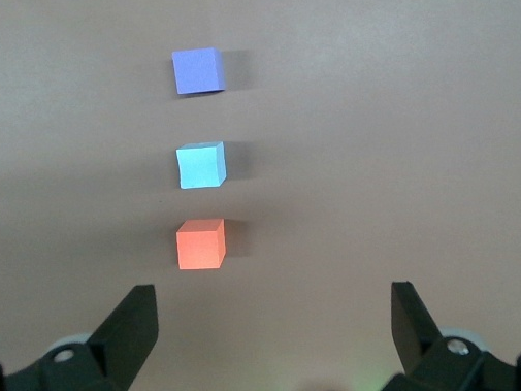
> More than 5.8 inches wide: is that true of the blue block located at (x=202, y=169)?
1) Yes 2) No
2
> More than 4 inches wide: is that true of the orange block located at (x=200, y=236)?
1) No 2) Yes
1
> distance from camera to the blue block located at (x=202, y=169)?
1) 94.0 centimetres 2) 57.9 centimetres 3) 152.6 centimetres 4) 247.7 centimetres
2
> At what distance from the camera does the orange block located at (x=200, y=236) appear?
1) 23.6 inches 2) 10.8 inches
1
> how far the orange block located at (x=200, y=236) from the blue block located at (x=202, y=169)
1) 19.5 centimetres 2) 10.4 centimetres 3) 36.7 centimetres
2
